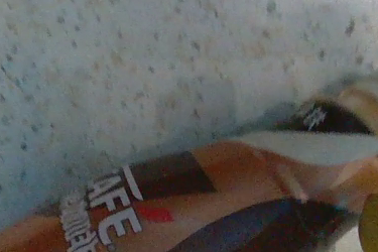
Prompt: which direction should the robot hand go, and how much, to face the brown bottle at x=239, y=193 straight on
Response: Right by 19 millimetres, up by 1 millimetre

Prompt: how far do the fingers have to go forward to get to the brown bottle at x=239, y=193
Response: 6 millimetres

